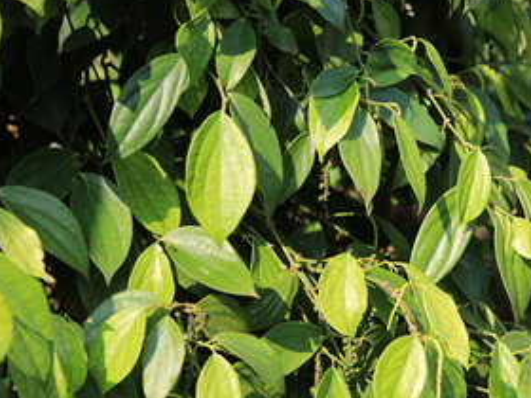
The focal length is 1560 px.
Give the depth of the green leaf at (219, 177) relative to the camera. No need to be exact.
It's 1.3 m away.
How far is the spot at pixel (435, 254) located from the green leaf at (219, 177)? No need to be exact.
It comes to 0.2 m.
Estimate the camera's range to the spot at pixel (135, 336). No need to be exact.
Close to 1.3 m.
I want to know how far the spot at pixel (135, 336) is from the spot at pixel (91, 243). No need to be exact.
0.1 m
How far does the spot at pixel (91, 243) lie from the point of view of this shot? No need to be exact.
I'd say 1.4 m.
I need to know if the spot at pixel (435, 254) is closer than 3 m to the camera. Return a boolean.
true
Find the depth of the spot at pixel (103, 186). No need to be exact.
Approximately 1.4 m.
